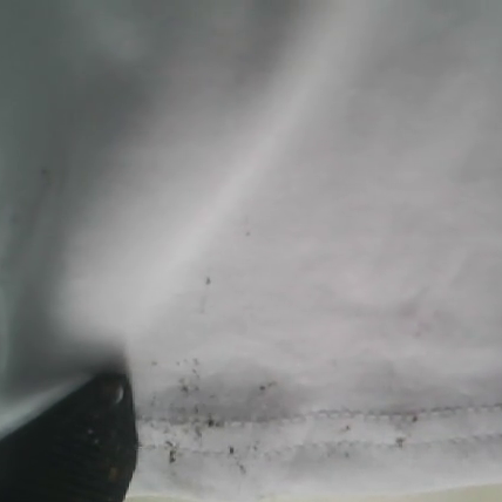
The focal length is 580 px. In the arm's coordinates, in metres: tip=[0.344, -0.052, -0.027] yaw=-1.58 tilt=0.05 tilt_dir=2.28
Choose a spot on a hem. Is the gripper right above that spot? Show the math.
Hem: at (341, 428)
Where the gripper would land: (324, 412)
Gap right in the image ≈ 0.004 m
Gap up in the image ≈ 0.000 m
Image right, in the arm's axes = (cos(yaw), sin(yaw)) = (cos(-1.58), sin(-1.58)) = (-0.009, -1.000)
Image up, in the arm's axes = (-sin(yaw), cos(yaw)) = (1.000, -0.009)
Move = gap right × image right + gap up × image up = 0.004 × (-0.009, -1.000) + 0.000 × (1.000, -0.009) = (0.000, -0.004) m
Target = tip + move = (0.344, -0.052) + (0.000, -0.004) = (0.344, -0.056) m
Length of the move = √(0.000² + (-0.004)²) = 0.004 m
Lined up (within 0.02 m)? 0.004 < 0.02, so yes
